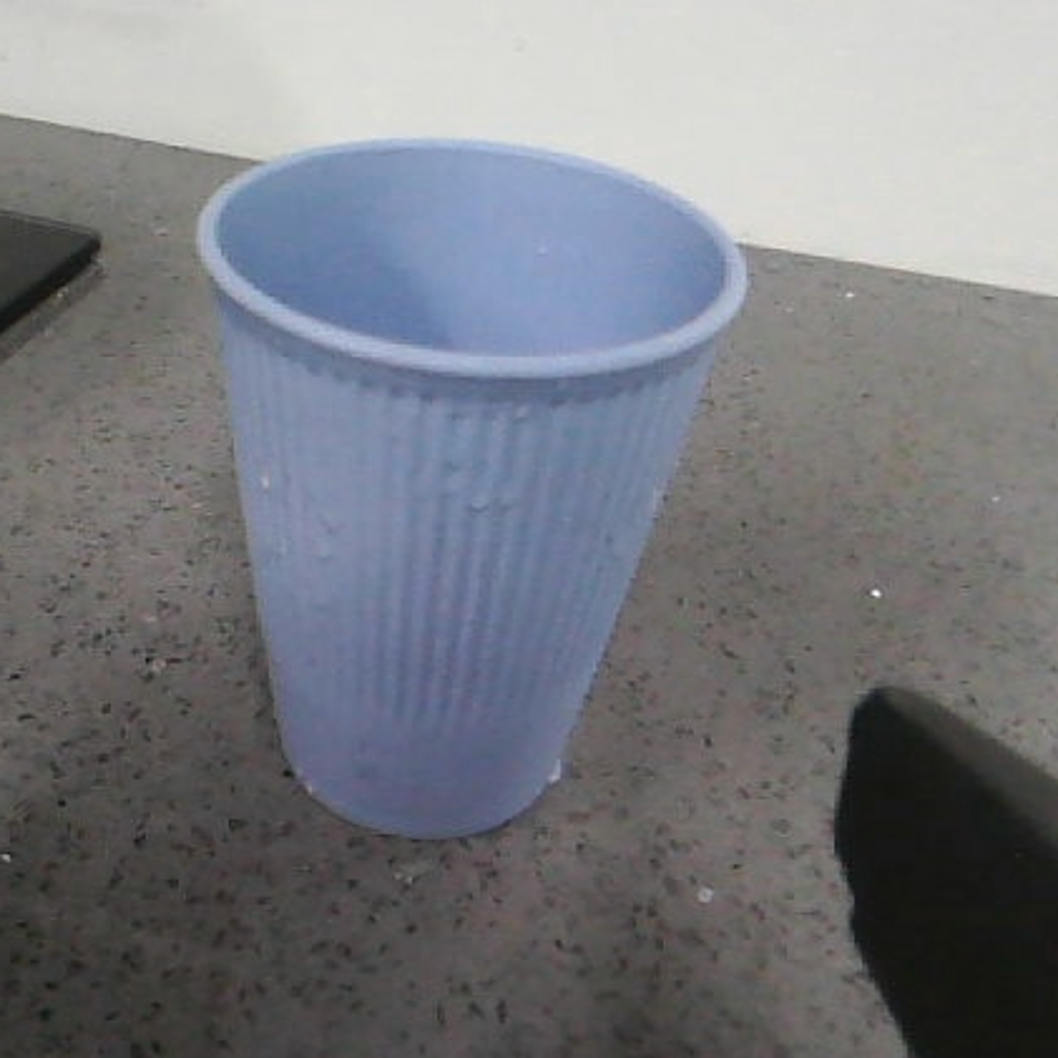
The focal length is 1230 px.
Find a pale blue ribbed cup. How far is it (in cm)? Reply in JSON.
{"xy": [473, 327], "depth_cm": 22.2}
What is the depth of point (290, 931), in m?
0.21
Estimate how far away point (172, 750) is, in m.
0.24
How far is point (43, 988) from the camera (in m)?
0.20
